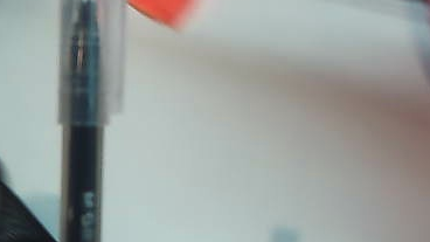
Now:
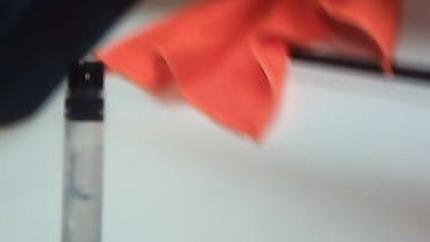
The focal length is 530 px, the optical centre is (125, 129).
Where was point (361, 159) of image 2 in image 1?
[252, 41]
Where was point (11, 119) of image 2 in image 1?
out of view
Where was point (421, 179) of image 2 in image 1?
[295, 56]
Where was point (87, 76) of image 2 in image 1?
moved
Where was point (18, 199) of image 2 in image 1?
out of view
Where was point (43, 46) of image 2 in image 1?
out of view
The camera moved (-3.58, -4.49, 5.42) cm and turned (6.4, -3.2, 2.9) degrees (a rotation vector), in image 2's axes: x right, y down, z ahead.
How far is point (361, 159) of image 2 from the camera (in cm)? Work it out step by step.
In image 1: (252, 41)
Lens distortion: small
With the camera's turn undone = (252, 41) rotated by (-6.4, 3.2, -2.9) degrees = (279, 93)
Disparity in x = 279 - 361 = -82 px
Pixels from centre = 279 - 125 = 154 px
Depth = (focal length × move right - pixels from centre × move ahead) / disparity = (530 × (-3.58) - 154 × 5.42) / (-82) = (-1897.4 - 834.68) / (-82) = -2732.08 / (-82) = 33.3 cm
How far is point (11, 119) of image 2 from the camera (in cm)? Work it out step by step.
In image 1: out of view, so can't triangulate
Estimated depth ≈ 51.7 cm
